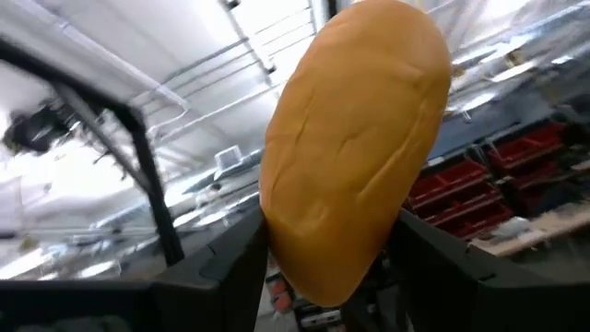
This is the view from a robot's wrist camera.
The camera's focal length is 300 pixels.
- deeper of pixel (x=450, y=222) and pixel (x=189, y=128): Pixel (x=450, y=222).
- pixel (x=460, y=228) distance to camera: 4.01 m.
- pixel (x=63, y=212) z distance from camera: 3.81 m.
